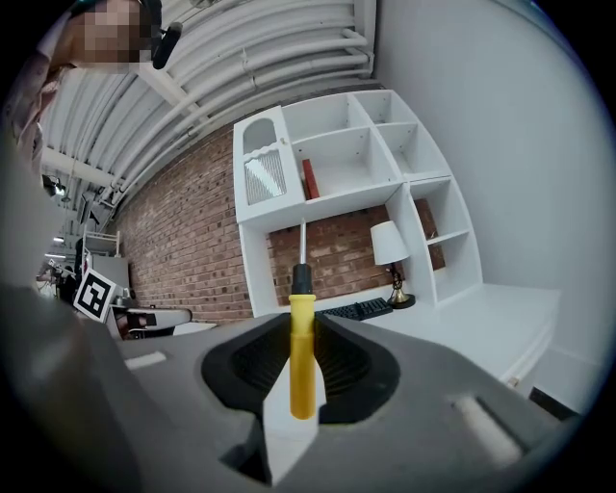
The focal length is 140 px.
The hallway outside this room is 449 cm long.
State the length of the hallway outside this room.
449 cm
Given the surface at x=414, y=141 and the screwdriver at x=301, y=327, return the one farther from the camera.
The surface at x=414, y=141.
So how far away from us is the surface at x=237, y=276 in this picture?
83.7 centimetres.
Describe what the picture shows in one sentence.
A gripper holds a yellow-handled tool in front of a white desk with shelves, a lamp and a keyboard, with a brick wall behind.
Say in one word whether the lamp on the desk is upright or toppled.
Upright
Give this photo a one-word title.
Screwdriver
